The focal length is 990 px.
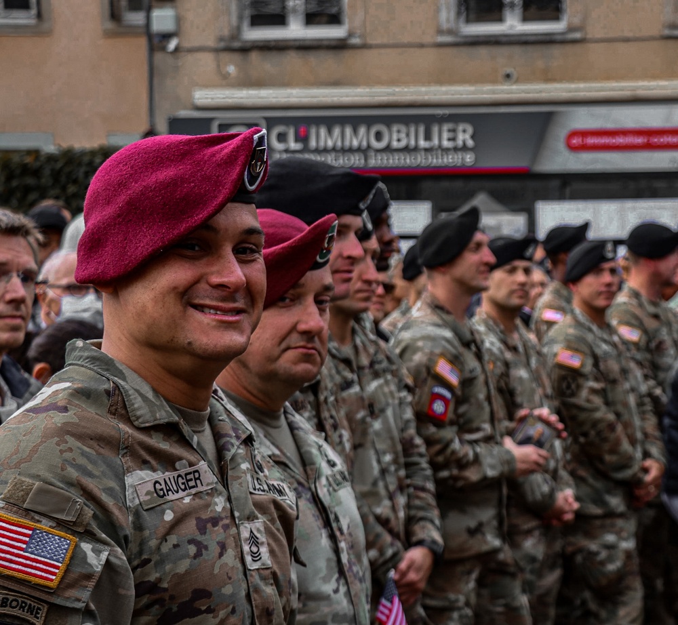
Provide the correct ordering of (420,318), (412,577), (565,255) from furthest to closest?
(565,255)
(420,318)
(412,577)

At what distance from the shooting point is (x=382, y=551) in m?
3.52

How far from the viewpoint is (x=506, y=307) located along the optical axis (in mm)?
5809

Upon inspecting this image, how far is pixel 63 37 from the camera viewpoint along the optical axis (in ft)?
50.1

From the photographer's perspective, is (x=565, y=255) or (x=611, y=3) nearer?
(x=565, y=255)

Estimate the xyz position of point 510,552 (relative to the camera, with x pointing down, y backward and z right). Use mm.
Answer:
(1167, -4844, 834)

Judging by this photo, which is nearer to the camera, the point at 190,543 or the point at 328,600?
the point at 190,543

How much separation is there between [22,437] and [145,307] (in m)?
0.33

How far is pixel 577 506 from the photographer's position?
215 inches

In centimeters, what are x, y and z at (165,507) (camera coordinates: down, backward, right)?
(33, -167, -29)

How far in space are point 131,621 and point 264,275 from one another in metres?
0.71

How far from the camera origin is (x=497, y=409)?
196 inches

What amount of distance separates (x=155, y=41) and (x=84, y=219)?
44.2 ft

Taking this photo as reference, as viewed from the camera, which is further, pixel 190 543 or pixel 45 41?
pixel 45 41

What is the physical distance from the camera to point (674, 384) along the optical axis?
5.32 metres

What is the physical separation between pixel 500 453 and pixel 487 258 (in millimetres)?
1081

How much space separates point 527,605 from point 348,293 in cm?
222

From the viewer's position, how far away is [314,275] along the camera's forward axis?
2836 millimetres

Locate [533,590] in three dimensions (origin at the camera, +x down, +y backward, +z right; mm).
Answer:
(1504, -5375, 1053)

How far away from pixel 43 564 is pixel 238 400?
1216mm

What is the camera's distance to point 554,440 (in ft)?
17.2

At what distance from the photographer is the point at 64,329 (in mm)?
3514

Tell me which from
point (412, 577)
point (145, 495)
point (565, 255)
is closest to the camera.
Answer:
point (145, 495)
